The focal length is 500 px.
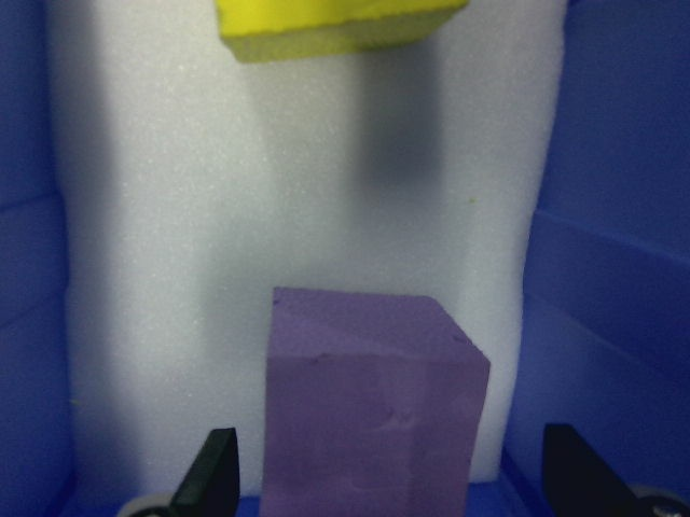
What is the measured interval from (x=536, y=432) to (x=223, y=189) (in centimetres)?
15.0

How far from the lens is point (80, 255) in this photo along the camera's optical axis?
175 mm

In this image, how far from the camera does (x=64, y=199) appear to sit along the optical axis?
17.1 cm

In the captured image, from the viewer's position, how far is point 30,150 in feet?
0.516

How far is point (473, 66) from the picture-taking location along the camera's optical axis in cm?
17.1

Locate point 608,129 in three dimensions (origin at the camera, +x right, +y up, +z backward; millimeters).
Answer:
(81, 40, -155)

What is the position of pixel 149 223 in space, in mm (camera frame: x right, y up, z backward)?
(-70, 12, -174)

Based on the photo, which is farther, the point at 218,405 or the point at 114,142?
the point at 218,405

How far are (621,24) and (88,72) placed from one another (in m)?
0.167

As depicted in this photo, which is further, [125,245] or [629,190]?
[125,245]

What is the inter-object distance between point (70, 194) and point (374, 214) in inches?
4.15

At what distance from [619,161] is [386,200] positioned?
0.245 feet

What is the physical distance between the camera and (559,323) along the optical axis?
0.179 metres

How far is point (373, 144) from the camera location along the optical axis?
6.90 inches

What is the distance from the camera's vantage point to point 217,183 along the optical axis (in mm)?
173

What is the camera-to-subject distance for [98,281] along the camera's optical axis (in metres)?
0.177

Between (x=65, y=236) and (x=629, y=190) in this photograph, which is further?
(x=65, y=236)

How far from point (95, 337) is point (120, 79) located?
9.1 cm

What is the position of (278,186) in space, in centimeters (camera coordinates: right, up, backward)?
(-2.5, 2.5, -17.5)

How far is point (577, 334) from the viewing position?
0.553 feet

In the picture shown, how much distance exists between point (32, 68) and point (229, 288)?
0.306ft
